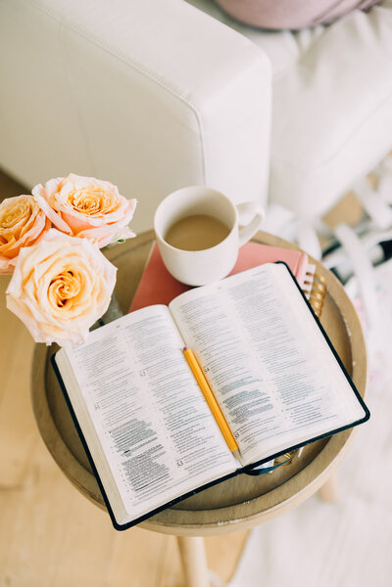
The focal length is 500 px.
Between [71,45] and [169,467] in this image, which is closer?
[169,467]

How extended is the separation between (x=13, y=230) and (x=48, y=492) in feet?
2.40

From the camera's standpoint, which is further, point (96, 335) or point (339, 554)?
point (339, 554)

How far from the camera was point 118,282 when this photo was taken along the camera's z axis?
738mm

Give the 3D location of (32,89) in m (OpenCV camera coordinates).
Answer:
(-0.29, -0.37, 0.90)

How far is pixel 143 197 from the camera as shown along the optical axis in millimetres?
910

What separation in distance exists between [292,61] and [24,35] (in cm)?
51

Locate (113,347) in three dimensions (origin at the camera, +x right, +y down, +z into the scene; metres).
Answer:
(-0.10, 0.06, 0.57)

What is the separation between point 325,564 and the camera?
902 mm

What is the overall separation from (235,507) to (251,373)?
15 cm

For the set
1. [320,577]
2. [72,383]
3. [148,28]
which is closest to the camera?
[72,383]

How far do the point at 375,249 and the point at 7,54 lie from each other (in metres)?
0.83

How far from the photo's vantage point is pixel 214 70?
0.68 meters

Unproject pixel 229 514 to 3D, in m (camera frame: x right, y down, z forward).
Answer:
(0.04, 0.24, 0.55)

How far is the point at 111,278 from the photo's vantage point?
0.45 meters

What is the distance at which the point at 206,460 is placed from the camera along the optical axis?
502 mm

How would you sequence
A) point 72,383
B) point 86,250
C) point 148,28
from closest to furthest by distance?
point 86,250, point 72,383, point 148,28

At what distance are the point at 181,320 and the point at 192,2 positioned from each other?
79 centimetres

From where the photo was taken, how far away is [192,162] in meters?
0.76

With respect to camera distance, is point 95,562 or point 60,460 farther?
point 95,562

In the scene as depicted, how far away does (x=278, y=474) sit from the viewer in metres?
0.58

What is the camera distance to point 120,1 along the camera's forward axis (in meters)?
0.75

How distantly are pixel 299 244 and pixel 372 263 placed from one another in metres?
0.19
